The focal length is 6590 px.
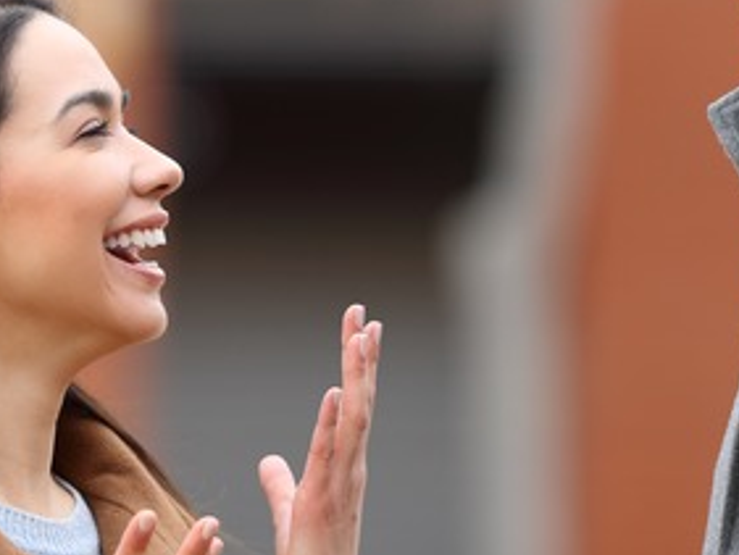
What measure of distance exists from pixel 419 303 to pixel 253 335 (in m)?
0.83

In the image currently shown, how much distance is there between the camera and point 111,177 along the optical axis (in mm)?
6620

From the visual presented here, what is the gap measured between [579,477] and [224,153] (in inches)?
158

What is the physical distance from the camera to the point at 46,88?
22.0 feet

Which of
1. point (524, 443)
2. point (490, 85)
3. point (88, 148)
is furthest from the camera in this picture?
point (490, 85)

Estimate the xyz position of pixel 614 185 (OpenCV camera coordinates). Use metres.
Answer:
(1.09, -0.41, 29.27)

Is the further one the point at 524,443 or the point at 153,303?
the point at 524,443

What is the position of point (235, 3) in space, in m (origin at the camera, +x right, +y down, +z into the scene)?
(-0.63, -1.29, 31.13)

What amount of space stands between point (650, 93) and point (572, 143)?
4049mm

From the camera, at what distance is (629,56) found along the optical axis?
29.5 m

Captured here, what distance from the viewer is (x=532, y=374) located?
2612 cm

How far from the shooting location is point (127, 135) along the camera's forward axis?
676 centimetres

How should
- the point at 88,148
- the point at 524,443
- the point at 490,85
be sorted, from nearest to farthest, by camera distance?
the point at 88,148
the point at 524,443
the point at 490,85

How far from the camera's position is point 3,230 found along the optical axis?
6.61m

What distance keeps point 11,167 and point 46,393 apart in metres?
0.26

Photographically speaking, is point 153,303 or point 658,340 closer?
point 153,303

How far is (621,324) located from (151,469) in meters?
21.9

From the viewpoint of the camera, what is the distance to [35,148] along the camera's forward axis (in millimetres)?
6641

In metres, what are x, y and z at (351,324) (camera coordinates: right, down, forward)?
(-0.02, 0.05, 6.54)

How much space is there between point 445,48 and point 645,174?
2.29 metres

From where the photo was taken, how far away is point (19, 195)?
21.6ft

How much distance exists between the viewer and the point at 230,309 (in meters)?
32.3

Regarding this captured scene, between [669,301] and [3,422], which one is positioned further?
[669,301]
